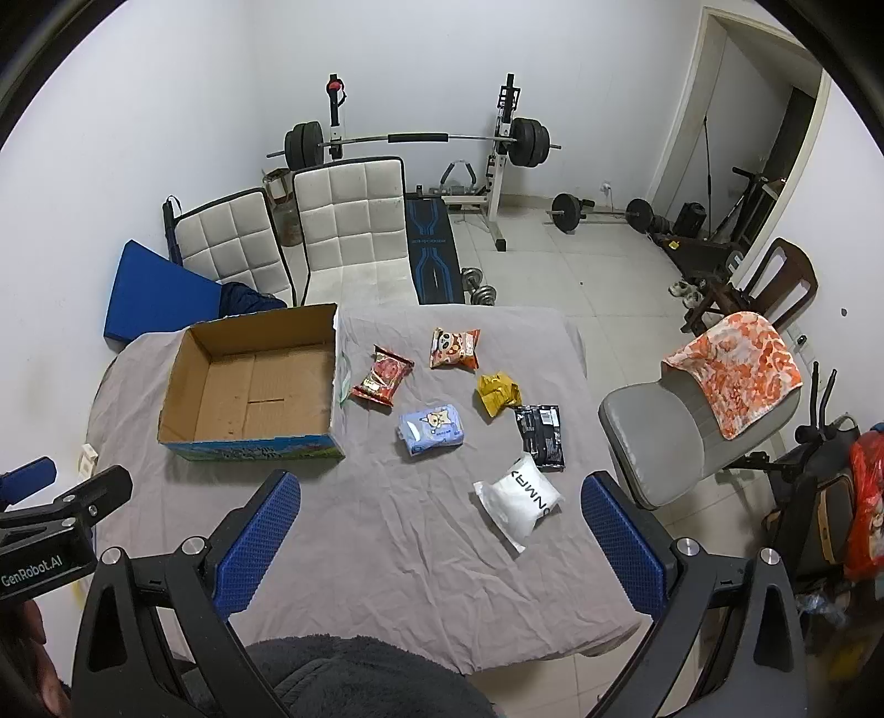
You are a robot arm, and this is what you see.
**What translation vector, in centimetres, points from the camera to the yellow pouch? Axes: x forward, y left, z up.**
(58.2, -10.0, -2.9)

